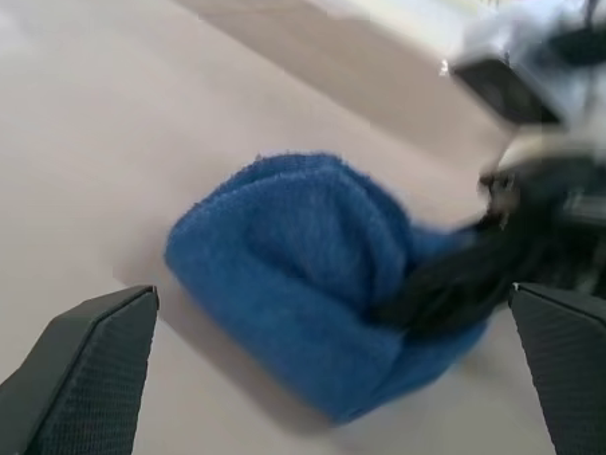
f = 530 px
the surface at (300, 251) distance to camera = 167 millimetres
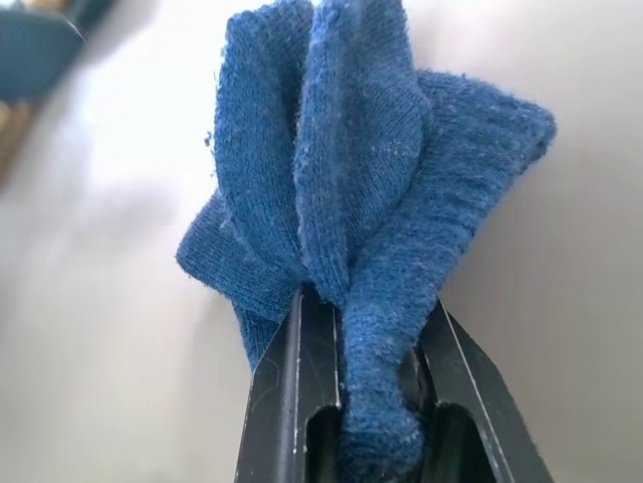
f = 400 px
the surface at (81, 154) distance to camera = 211 millimetres
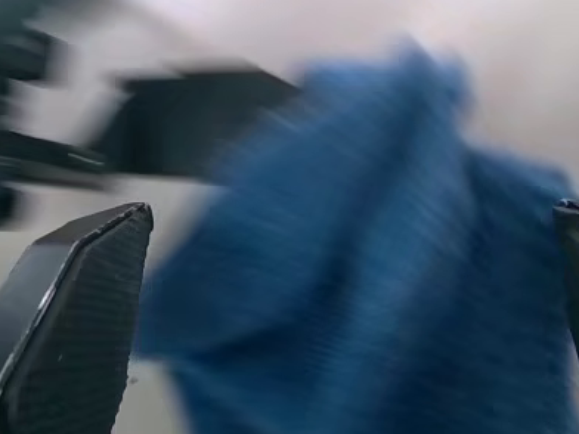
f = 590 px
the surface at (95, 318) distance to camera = 77 millimetres
